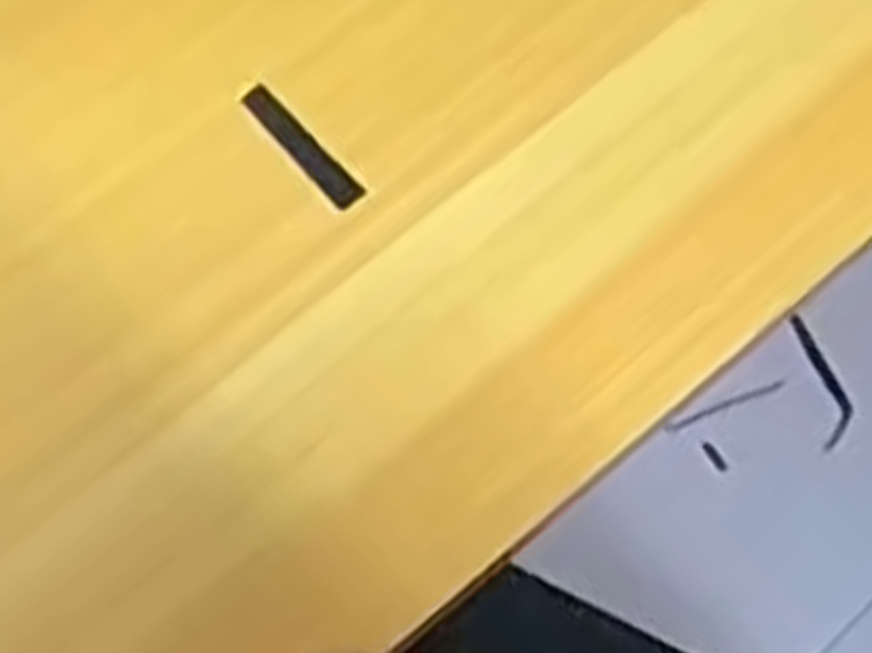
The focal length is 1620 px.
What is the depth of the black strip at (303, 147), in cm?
51.6
